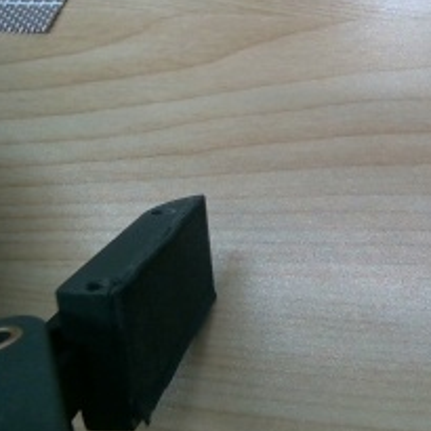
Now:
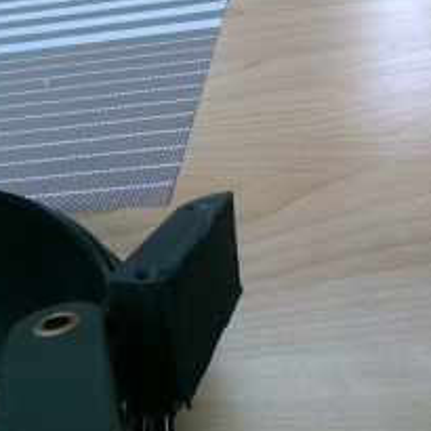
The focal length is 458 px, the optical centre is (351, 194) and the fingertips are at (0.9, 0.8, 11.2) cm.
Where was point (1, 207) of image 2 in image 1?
out of view
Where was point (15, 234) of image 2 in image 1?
out of view
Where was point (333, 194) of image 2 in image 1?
[297, 49]
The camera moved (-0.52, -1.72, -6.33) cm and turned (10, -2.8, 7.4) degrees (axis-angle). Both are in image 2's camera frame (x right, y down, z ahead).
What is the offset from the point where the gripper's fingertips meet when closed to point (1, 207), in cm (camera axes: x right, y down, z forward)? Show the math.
In image 1: out of view, so can't triangulate
Depth by eye ≈ 16.7 cm
Right of the camera = (x - centre x) · depth / focal length = (1 - 351) · 16.7 / 458 = -12.8 cm
Down from the camera = (y - centre y) · depth / focal length = (207 - 194) · 16.7 / 458 = 0.5 cm
Offset = (right, down, depth) - fingertips = (-12.8, 0.5, 16.7) - (0.9, 0.8, 11.2) = (-13.7, -0.3, 5.5) cm
Would closing now pinch that exact spot? no
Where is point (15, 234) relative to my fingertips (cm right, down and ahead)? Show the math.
In image 1: out of view, so can't triangulate
Depth by eye ≈ 17.0 cm
Right of the camera = (x - centre x) · depth / focal length = (15 - 351) · 17.0 / 458 = -12.5 cm
Down from the camera = (y - centre y) · depth / focal length = (234 - 194) · 17.0 / 458 = 1.5 cm
Offset = (right, down, depth) - fingertips = (-12.5, 1.5, 17.0) - (0.9, 0.8, 11.2) = (-13.4, 0.7, 5.8) cm
Would closing now pinch that exact spot? no
